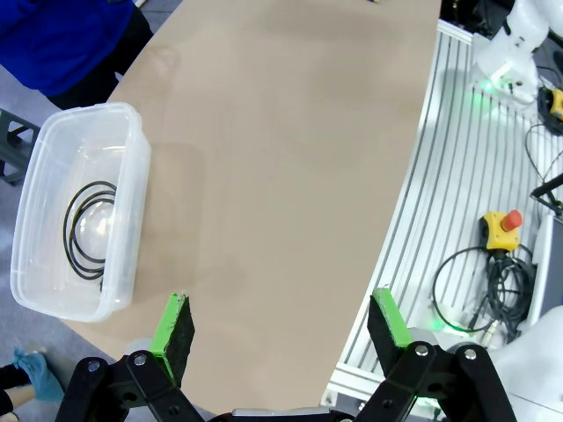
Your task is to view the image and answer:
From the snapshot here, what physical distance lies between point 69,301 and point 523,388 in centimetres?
66.6

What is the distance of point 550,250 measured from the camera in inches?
21.28

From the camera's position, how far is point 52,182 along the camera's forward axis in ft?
1.55

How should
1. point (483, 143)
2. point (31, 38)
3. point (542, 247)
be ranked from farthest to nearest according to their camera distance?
point (483, 143)
point (542, 247)
point (31, 38)

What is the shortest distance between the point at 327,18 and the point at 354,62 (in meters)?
0.14

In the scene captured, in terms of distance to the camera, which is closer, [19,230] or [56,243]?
[19,230]

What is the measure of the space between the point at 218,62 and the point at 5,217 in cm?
186.4

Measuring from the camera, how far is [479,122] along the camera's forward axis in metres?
0.69

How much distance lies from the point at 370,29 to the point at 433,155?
0.32 metres

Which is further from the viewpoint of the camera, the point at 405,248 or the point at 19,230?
the point at 405,248

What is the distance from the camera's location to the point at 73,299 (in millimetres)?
461

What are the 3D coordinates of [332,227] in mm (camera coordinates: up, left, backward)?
(-15, -82, -494)

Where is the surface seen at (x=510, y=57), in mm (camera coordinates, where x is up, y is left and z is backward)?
(422, -608, -604)

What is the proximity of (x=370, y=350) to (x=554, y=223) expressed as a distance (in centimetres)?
53.1

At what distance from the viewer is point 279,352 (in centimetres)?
45.3

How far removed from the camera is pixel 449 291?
1.974 ft

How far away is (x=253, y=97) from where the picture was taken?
554mm

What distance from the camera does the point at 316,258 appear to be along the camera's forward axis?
48.4 centimetres

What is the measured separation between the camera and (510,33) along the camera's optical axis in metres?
0.55

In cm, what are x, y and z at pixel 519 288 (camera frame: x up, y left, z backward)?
(-16.8, -56.5, -58.9)

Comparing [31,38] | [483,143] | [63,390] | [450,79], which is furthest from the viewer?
[63,390]

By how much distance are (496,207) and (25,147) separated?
7.706ft

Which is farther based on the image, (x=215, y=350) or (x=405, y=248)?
(x=405, y=248)
